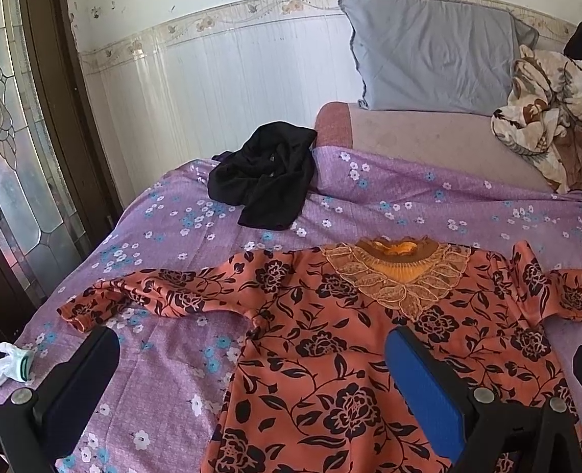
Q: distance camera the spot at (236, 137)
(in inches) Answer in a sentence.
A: Relative to the camera, the spot at (236, 137) sits at a depth of 42.1 inches.
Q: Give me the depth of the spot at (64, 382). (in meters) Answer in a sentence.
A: The spot at (64, 382) lies at roughly 0.063 meters from the camera.
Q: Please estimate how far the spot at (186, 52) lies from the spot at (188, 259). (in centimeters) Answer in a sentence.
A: The spot at (188, 259) lies at a distance from the spot at (186, 52) of about 76.8 centimeters.
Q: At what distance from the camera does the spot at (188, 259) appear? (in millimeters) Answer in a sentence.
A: The distance between the lens and the spot at (188, 259) is 606 millimeters.
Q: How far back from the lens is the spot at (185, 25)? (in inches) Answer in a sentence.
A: From the viewpoint of this photo, the spot at (185, 25) is 33.8 inches away.
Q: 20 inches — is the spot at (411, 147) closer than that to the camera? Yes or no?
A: No
